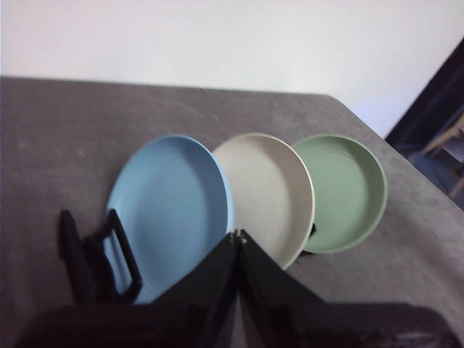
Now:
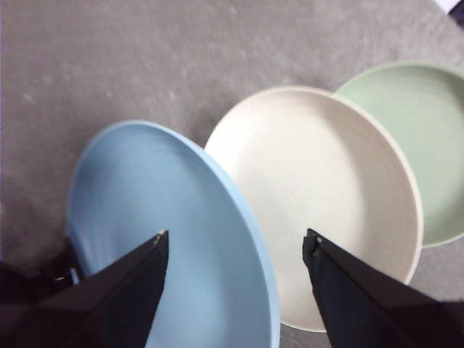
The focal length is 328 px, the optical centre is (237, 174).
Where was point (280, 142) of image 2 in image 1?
[245, 170]
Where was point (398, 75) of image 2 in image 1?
[318, 144]
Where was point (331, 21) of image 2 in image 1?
[284, 128]
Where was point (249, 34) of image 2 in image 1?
[227, 130]
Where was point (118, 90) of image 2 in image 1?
hidden
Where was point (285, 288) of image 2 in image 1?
hidden
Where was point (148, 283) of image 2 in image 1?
on the gripper
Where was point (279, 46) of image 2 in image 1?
hidden
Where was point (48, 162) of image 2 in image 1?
[91, 189]
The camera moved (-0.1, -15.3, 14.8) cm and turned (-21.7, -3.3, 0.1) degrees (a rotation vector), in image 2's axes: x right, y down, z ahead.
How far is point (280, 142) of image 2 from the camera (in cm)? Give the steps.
Match in image 1: (245, 170)
Lens distortion: small
With the camera's turn undone = (245, 170) rotated by (21.7, 3.3, -0.1) degrees = (265, 39)
Parallax in y = 39 - 142 = -103 px
Pixels from centre = 39 - 174 = -135 px
Depth = (focal length * move down - pixels from centre * move ahead) / parallax = (328 * (-15.3) - (-135) * 14.8) / (-103) = (-5018.4 - (-1998)) / (-103) = -3020.4 / (-103) = 29.3 cm
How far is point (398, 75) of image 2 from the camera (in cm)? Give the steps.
Match in image 1: (318, 144)
Lens distortion: small
With the camera's turn undone = (318, 144) rotated by (21.7, 3.3, -0.1) degrees = (349, 5)
Parallax in y = 5 - 75 = -70 px
Pixels from centre = 5 - 174 = -169 px
Depth = (focal length * move down - pixels from centre * move ahead) / parallax = (328 * (-15.3) - (-169) * 14.8) / (-70) = (-5018.4 - (-2501.2)) / (-70) = -2517.2 / (-70) = 36.0 cm
